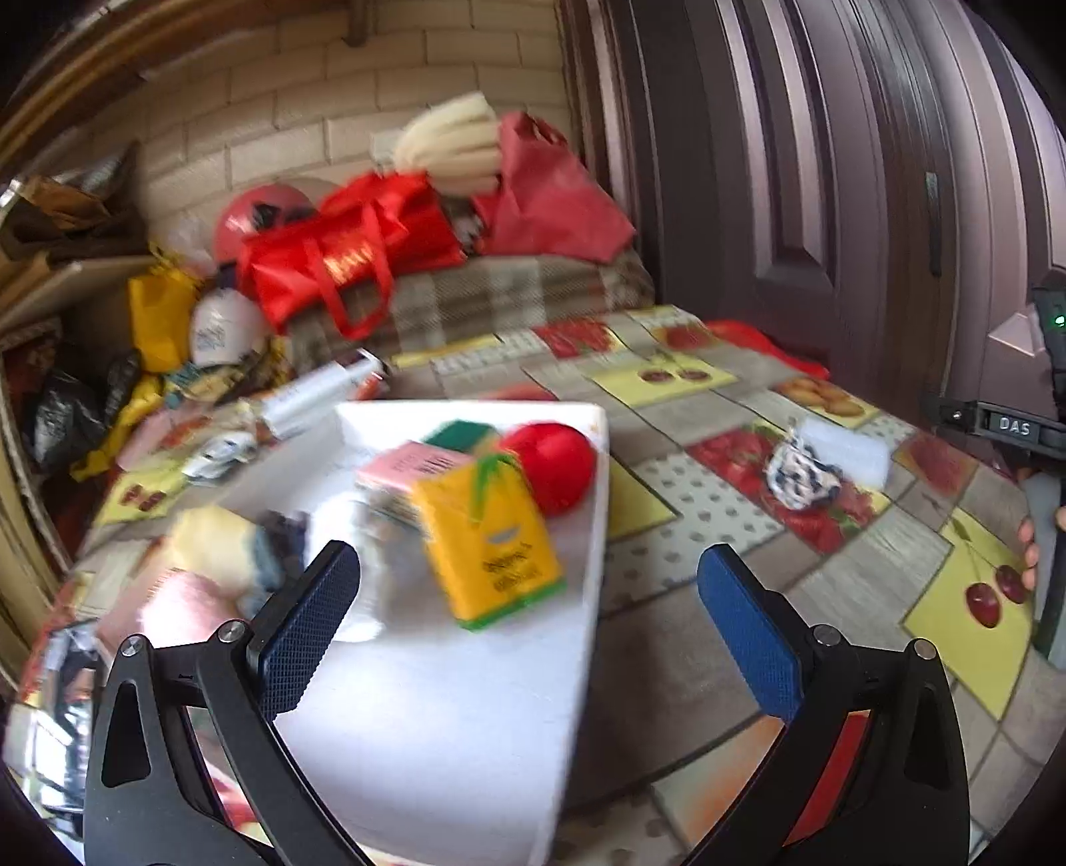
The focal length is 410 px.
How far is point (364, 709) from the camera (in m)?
0.140
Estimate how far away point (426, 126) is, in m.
0.623
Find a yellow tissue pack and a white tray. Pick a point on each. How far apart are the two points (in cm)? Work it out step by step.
Yellow tissue pack: at (490, 551), depth ≈ 17.5 cm
White tray: at (434, 735), depth ≈ 13.1 cm
Gap across the image ≈ 7.4 cm
Depth gap = 17.5 - 13.1 = 4.4 cm
Total distance = √(gap across the image² + depth gap²) = √(7.4² + 4.4²) = 8.6 cm
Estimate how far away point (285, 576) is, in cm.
17.0
